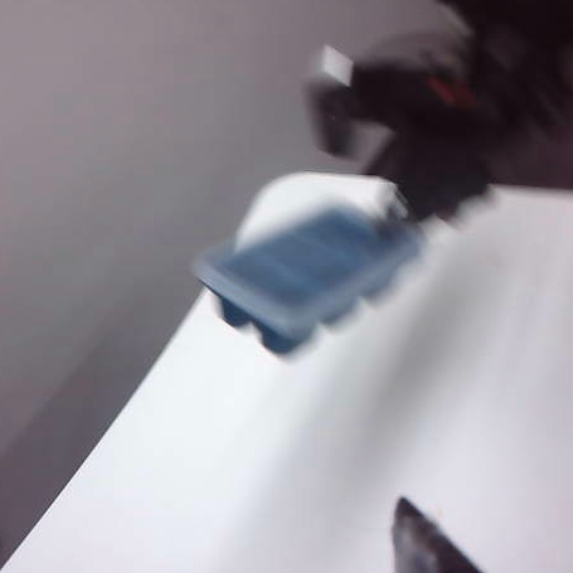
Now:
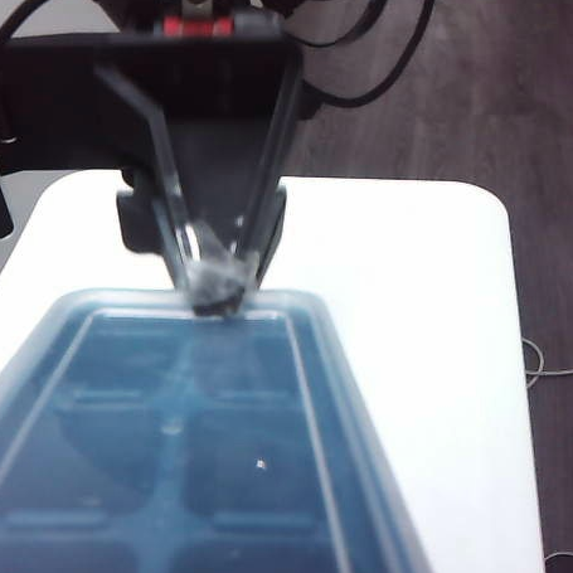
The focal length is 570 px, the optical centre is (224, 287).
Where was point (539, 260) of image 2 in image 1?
out of view
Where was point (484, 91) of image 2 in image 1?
out of view
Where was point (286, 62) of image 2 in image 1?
moved
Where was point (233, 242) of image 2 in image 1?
moved
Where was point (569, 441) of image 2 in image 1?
out of view
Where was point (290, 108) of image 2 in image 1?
moved
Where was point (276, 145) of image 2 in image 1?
moved
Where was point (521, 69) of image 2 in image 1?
out of view
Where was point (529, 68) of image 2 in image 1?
out of view
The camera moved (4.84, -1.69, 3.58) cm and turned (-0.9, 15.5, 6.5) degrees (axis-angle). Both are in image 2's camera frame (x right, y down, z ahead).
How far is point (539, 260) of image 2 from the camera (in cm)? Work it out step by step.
Same point in image 1: out of view, so can't triangulate
Depth by eye ≈ 143.0 cm
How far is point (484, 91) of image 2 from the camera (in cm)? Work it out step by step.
Same point in image 1: out of view, so can't triangulate
Depth by eye ≈ 194.5 cm
